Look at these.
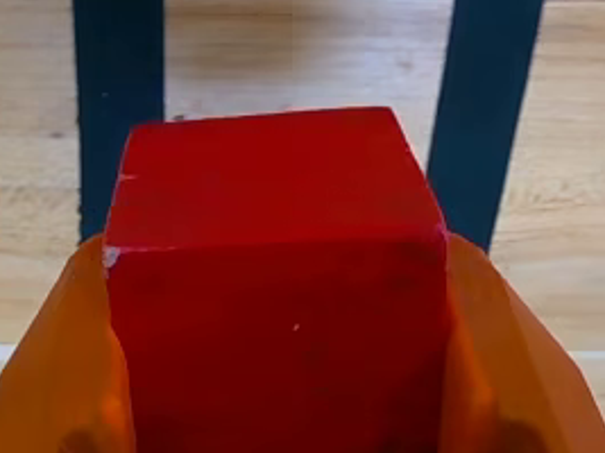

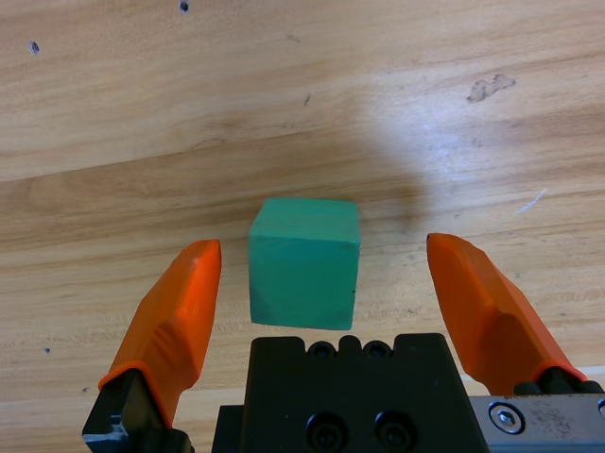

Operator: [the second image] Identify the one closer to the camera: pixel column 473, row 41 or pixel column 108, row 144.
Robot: Pixel column 473, row 41.
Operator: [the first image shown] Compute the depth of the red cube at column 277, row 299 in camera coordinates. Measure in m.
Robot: Approx. 0.110 metres.
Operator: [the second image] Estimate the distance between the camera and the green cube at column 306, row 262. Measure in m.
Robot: Approx. 0.135 metres.
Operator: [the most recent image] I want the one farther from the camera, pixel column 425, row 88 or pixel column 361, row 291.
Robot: Pixel column 361, row 291.
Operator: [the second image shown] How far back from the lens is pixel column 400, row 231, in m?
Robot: Approx. 0.170 metres.
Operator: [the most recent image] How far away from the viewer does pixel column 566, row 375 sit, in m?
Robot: Approx. 0.082 metres.
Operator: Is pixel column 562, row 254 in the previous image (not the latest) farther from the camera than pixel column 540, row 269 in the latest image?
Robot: Yes.
